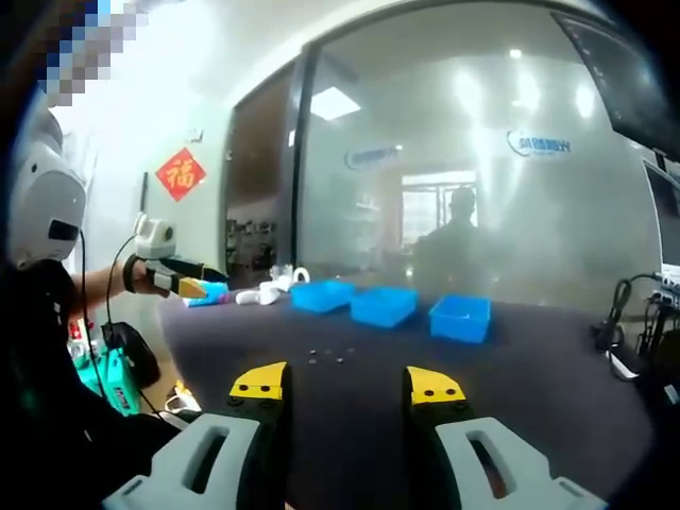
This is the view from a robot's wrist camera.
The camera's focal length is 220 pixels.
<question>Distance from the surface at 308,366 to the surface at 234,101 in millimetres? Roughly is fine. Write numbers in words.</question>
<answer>Two thousand two hundred twenty-one millimetres.</answer>
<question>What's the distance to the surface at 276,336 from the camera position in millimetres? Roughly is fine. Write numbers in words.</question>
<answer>Four hundred one millimetres.</answer>
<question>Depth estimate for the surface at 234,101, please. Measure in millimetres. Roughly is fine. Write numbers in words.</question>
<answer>One thousand four hundred fifty-one millimetres.</answer>
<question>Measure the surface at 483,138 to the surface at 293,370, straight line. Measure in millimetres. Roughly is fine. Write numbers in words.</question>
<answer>Eight hundred fourteen millimetres.</answer>
